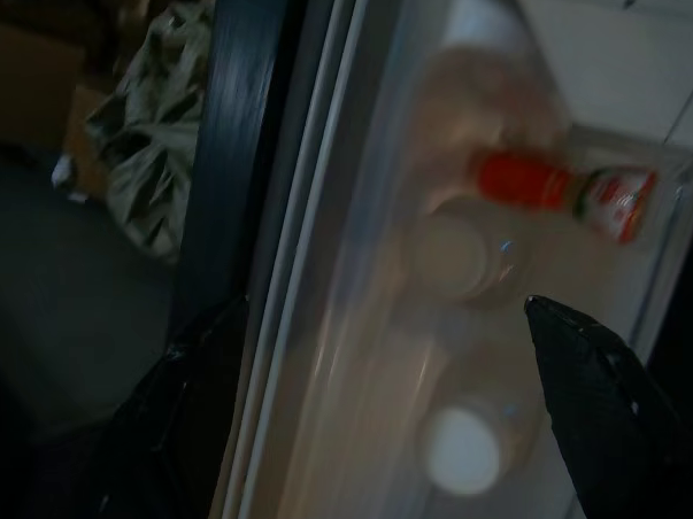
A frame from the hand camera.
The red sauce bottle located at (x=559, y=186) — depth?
approx. 24.2 centimetres
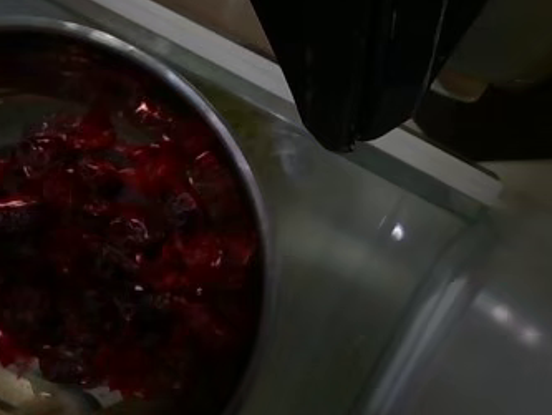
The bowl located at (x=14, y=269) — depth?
approx. 27.4 centimetres
